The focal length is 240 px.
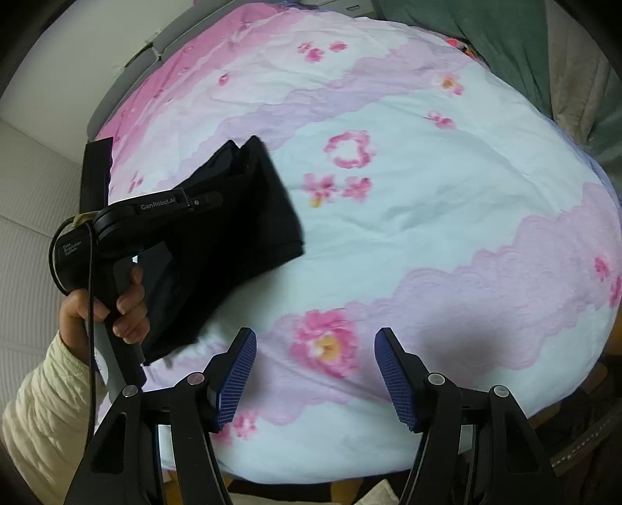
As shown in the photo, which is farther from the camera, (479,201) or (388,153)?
(388,153)

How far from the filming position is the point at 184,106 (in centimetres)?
51.9

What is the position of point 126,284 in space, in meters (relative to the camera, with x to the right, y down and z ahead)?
(-0.141, 0.013, 0.138)

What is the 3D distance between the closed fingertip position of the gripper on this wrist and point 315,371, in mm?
144

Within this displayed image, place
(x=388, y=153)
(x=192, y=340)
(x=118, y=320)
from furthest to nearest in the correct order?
(x=192, y=340)
(x=388, y=153)
(x=118, y=320)

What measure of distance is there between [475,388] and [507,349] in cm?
5.1

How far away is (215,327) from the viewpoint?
31.1cm

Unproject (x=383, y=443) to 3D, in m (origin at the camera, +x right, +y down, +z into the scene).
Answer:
(0.070, 0.184, 0.195)

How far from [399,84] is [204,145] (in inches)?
15.28

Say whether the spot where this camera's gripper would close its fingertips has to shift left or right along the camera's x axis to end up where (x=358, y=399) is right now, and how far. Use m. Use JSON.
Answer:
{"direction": "right", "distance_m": 0.043}

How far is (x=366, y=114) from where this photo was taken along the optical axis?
295 mm

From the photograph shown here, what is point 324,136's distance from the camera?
312 millimetres

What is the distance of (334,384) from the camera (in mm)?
237

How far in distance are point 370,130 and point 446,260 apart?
0.656ft

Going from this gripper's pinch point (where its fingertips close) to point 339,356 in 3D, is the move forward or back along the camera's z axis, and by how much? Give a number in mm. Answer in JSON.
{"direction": "forward", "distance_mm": 114}

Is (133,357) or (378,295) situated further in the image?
(378,295)

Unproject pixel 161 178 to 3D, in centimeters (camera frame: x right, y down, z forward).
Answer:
(-36.4, -20.7, 45.1)

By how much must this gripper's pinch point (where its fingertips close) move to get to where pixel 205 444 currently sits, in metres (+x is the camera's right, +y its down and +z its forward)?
(-0.031, 0.012, -0.082)

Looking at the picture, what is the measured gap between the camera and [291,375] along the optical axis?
0.841 ft

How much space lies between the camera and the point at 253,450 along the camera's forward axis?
0.238 metres

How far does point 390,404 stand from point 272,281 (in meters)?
0.197

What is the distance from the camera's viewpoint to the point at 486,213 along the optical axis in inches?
8.30

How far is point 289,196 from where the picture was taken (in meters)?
0.311

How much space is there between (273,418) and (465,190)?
0.347 metres

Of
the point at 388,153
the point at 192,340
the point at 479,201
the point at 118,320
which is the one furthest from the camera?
the point at 192,340

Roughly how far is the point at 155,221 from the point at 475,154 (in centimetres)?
33.9
